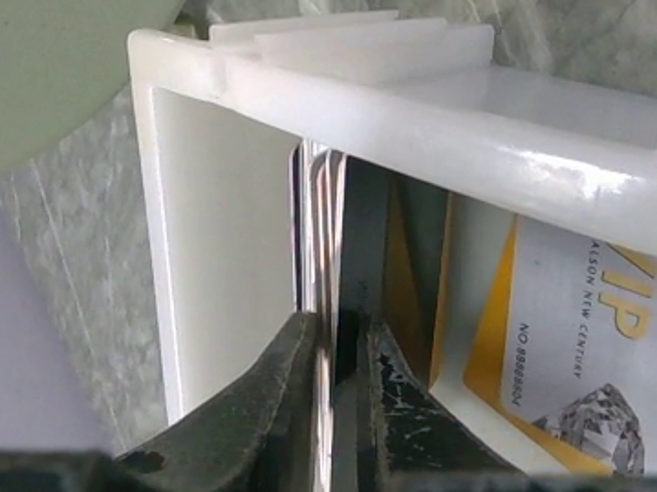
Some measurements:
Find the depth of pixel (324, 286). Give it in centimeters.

14.7

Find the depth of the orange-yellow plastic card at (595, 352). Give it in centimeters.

16.1

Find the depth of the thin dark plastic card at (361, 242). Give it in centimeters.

14.5

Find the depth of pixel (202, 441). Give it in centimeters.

8.3

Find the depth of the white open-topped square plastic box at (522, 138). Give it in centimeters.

8.3

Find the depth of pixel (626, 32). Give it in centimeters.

14.9

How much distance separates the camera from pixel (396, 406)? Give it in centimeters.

9.3

